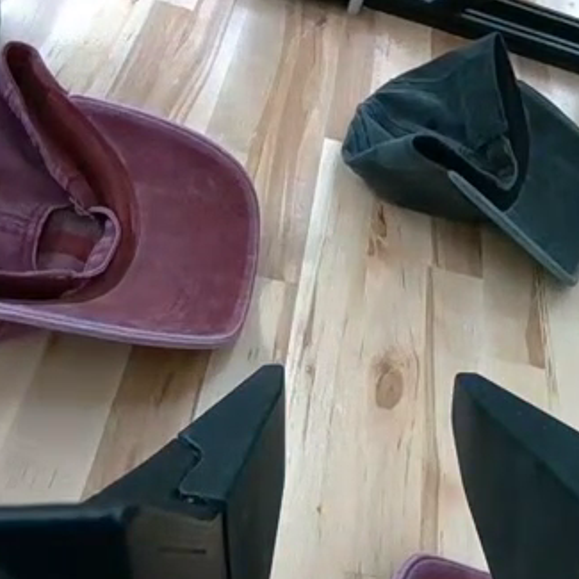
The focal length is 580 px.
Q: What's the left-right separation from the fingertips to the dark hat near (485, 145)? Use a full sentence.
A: Taken left-right from the claw, the dark hat near (485, 145) is located 0.112 metres to the right.
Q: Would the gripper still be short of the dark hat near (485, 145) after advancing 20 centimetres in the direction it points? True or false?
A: True
